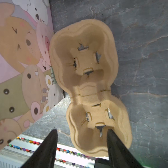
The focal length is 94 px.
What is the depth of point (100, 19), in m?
0.174
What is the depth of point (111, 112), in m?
0.179
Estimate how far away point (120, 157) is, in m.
0.065
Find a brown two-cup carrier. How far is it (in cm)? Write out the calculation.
Position in the image: (91, 87)
Edge pixels: (76, 22), (105, 156)
Size in the image = √((105 − 76)² + (156 − 22)²) = 137 px
Actual size ≈ 21.3 cm
Depth = focal length × actual size ÷ size in the image = 94 × 21.3 ÷ 137 = 14.6 cm
